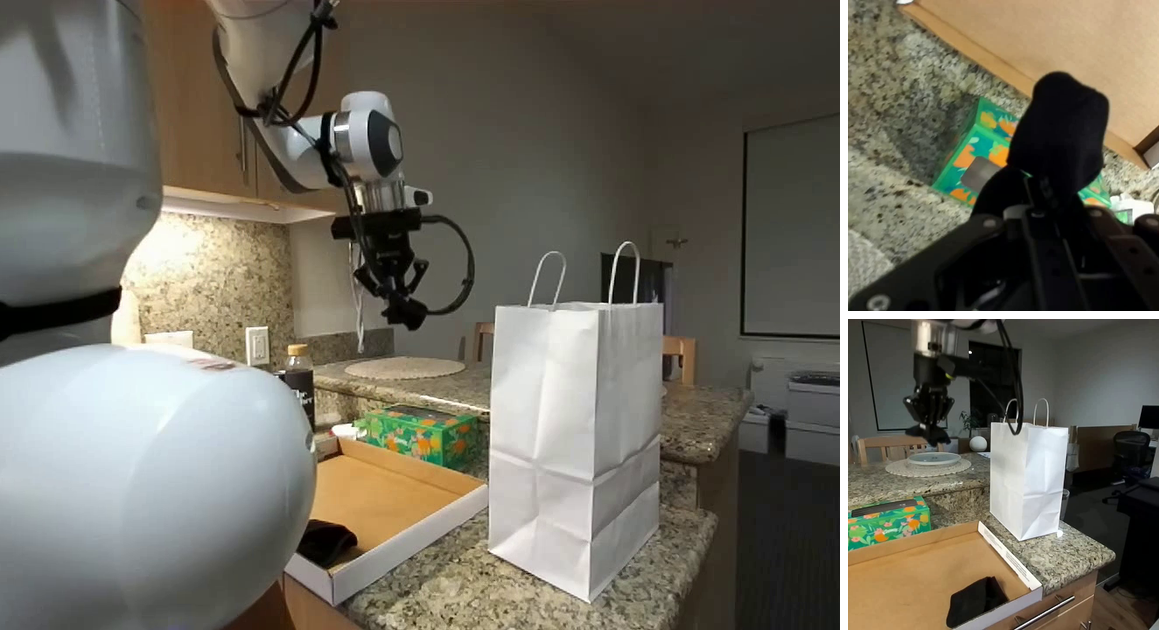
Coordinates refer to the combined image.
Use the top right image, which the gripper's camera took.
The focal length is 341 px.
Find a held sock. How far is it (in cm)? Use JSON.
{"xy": [1060, 135], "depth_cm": 13.5}
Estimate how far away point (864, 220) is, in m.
0.486
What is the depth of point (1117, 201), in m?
0.562
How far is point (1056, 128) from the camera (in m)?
0.137
